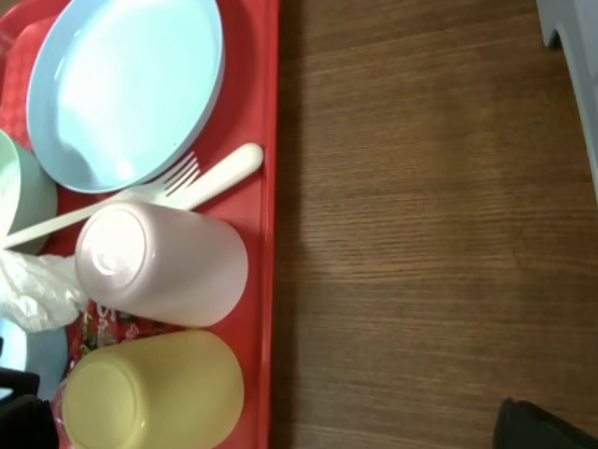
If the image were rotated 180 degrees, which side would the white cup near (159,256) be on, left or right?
right

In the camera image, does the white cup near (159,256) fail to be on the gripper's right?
yes

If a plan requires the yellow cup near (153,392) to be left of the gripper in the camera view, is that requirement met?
yes

